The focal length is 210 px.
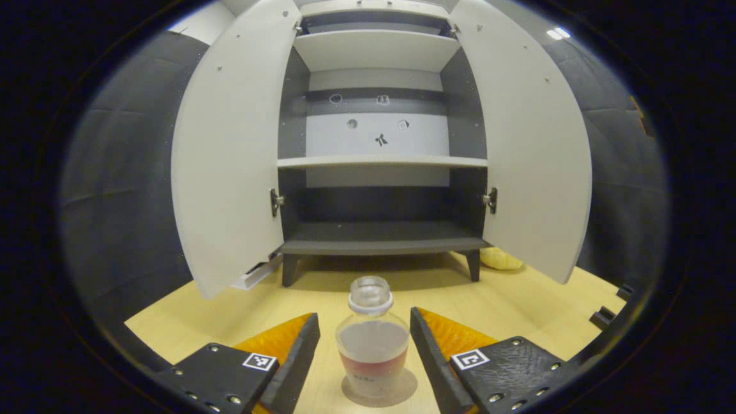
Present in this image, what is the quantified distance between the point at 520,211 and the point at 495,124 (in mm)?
214

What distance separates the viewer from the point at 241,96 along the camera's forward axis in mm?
254

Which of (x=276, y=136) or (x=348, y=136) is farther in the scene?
(x=348, y=136)

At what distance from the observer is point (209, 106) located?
7.42 inches

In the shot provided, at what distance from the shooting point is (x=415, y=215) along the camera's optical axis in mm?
657

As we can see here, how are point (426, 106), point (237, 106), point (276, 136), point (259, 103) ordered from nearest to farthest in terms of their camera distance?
1. point (237, 106)
2. point (259, 103)
3. point (276, 136)
4. point (426, 106)

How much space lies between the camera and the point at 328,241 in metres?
0.456

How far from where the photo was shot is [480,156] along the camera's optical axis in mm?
440

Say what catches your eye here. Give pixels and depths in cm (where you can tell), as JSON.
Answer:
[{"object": "bench", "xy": [524, 304]}, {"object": "round coaster", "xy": [406, 388]}, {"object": "bottle", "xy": [372, 339]}, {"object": "cabinet", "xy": [383, 234], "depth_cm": 49.9}]

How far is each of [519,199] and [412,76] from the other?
0.625m

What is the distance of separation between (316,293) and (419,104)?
29.36 inches

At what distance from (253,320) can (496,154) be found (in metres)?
0.644

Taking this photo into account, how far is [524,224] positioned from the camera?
0.279 meters

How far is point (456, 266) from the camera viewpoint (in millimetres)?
553

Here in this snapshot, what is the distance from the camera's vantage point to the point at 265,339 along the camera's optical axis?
0.297 feet

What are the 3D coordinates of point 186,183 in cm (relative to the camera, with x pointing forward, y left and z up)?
(17.4, 22.0, 3.5)

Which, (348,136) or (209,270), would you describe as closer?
(209,270)

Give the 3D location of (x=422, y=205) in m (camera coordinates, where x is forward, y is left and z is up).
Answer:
(0.651, -0.178, 0.005)
